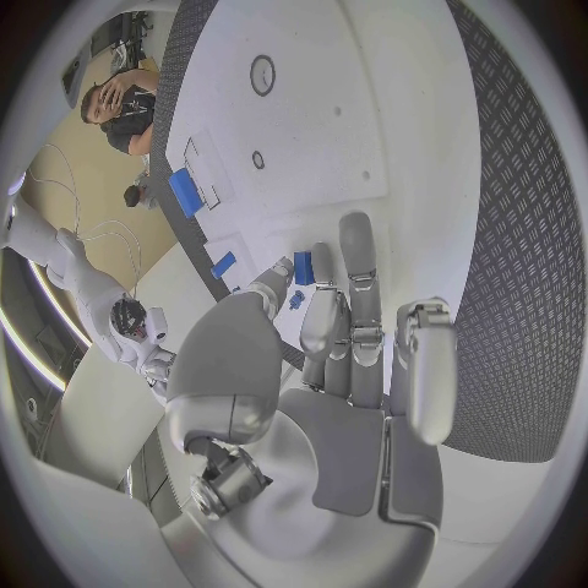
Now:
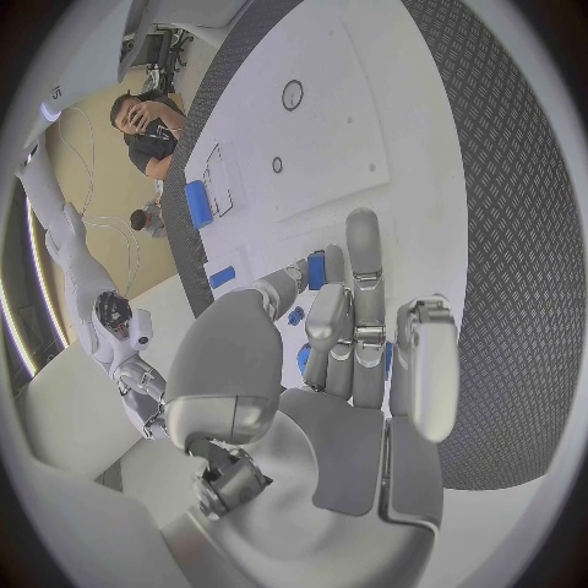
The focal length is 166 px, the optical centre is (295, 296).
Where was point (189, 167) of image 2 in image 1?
[169, 153]
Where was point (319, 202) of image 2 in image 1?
[308, 203]
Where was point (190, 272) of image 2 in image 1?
[192, 247]
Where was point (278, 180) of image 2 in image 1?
[262, 175]
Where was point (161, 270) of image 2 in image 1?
[164, 239]
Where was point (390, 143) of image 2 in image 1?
[389, 142]
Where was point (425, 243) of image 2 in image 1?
[423, 255]
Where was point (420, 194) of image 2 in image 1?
[422, 206]
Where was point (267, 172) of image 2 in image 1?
[249, 165]
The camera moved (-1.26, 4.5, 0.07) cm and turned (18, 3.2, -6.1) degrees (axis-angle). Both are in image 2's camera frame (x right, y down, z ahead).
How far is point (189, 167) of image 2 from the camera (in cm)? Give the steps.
Same point in image 1: (169, 153)
Lens distortion: too large to triangulate
Estimated depth ≈ 24.7 cm
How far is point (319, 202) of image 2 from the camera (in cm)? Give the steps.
Same point in image 1: (308, 203)
Lens distortion: too large to triangulate
Estimated depth ≈ 12.5 cm
